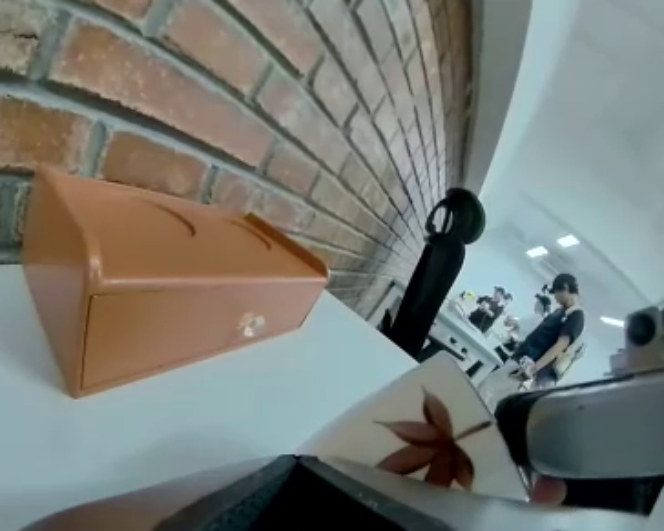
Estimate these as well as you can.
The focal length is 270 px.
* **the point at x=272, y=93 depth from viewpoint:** 28.1 centimetres
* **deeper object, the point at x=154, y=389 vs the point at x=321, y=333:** the point at x=321, y=333
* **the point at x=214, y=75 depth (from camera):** 21.6 centimetres
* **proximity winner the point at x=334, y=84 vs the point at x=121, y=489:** the point at x=121, y=489
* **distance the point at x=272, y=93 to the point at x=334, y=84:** 11.0 centimetres
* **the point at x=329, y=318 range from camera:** 40.4 centimetres
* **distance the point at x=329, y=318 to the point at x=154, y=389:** 29.4 centimetres
